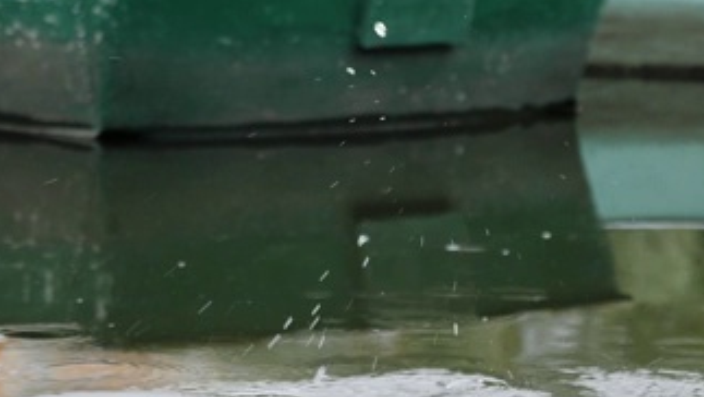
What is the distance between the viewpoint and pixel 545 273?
9930mm

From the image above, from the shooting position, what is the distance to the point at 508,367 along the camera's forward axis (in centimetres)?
815

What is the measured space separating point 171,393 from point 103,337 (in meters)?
0.90

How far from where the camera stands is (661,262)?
403 inches

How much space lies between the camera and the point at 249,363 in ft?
26.8

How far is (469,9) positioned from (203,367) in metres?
6.05

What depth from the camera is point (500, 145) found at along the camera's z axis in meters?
13.8

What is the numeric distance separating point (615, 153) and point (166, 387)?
6070 millimetres

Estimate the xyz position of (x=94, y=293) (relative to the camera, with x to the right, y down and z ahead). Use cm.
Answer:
(-61, 23, 938)

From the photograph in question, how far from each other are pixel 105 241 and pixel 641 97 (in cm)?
650

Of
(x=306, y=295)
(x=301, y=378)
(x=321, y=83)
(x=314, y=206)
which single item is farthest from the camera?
(x=321, y=83)

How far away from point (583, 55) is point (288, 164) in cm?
275

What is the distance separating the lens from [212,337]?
858 cm

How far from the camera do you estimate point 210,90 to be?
13.4 meters

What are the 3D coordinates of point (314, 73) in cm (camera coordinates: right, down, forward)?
(-13, -43, 1359)

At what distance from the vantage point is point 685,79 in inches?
701

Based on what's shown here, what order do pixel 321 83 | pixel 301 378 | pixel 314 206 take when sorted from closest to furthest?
pixel 301 378, pixel 314 206, pixel 321 83

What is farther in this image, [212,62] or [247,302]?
[212,62]

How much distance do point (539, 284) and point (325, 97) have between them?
4057 mm

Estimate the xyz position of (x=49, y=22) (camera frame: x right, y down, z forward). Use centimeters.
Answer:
(-100, -58, 1300)

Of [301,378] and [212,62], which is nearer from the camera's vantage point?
[301,378]

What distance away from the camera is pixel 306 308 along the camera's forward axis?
9.12 metres
